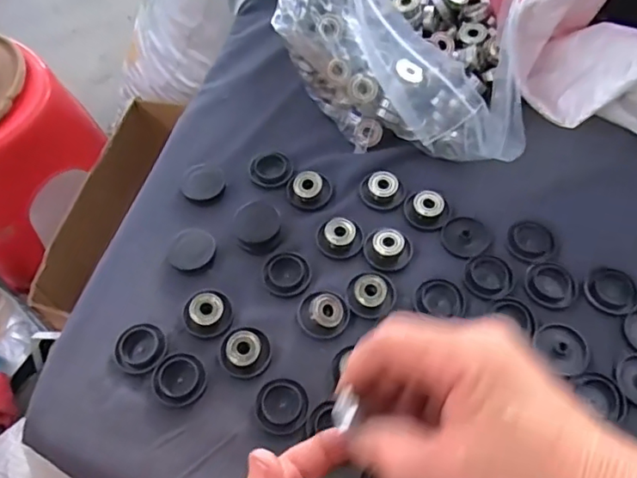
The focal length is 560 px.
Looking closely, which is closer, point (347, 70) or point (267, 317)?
point (267, 317)

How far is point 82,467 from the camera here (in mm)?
330

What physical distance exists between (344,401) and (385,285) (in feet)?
0.417

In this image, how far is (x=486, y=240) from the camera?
0.395 metres

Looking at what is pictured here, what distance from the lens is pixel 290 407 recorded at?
33.6cm

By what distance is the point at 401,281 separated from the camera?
0.382 meters

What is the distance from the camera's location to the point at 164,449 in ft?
1.087

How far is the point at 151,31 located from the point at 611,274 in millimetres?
777

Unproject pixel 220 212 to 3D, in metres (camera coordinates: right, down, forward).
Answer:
(-0.073, -0.020, 0.417)

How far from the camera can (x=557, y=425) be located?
21.0 cm

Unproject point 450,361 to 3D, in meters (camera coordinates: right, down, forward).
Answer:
(0.053, 0.049, 0.223)

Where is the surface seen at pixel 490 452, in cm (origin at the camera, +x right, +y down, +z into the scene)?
(6.5, 8.1, 21.1)

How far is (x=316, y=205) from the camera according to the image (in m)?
0.417

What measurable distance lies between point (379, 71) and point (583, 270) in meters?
0.198

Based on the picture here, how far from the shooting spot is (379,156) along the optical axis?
44.0 cm

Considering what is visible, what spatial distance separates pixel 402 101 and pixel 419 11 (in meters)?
0.080

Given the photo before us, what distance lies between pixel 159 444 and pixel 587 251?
0.307 metres

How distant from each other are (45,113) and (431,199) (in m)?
0.671

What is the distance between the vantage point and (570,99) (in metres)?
0.417

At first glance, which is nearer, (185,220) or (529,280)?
(529,280)

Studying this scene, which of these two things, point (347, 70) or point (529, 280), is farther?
point (347, 70)
